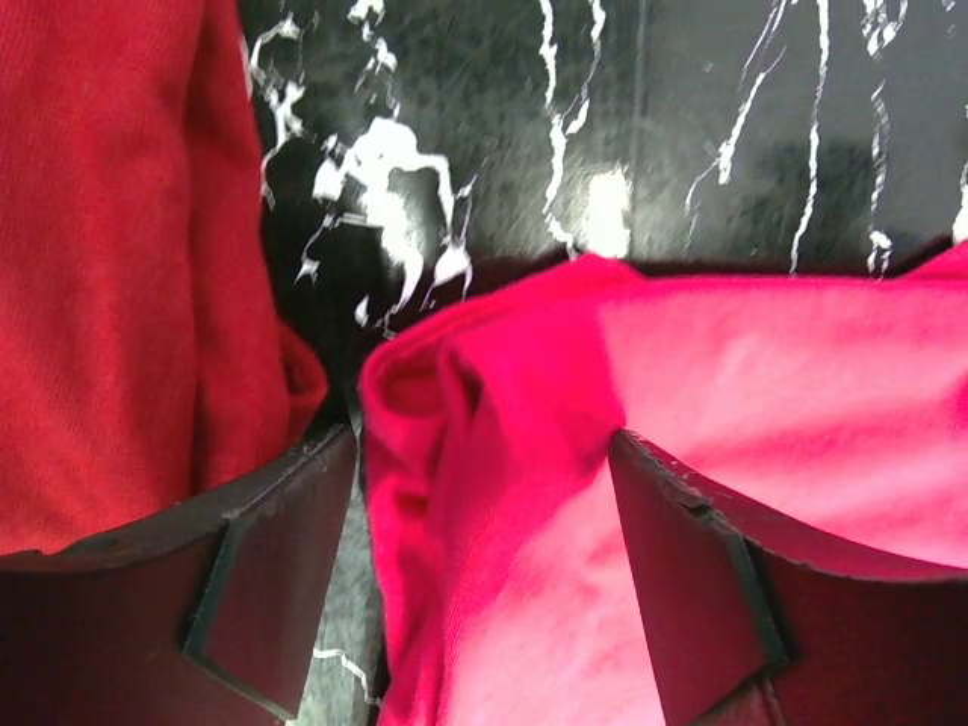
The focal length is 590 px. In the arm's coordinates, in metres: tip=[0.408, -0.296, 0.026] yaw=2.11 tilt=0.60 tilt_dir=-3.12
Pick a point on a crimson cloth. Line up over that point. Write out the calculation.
Crimson cloth: pixel (814, 394)
Spot straight below the gripper: (478, 444)
Offset right in the picture: about 0.096 m
Offset up in the picture: about 0.007 m
Picture right, in the arm's axes = (cos(yaw), sin(yaw)) = (cos(2.11), sin(2.11)) = (-0.513, 0.858)
Picture up, in the arm's axes = (-sin(yaw), cos(yaw)) = (-0.858, -0.513)
Move = offset right * picture right + offset up * picture up = 0.096 * (-0.513, 0.858) + 0.007 * (-0.858, -0.513) = (-0.055, 0.079) m
Goal = tip + move = (0.408, -0.296) + (-0.055, 0.079) = (0.353, -0.217) m
Length of the move = sqrt((-0.055)^2 + 0.079^2) = 0.096 m
Lined up before moving (within 0.02 m)? 0.096 >= 0.02, so no
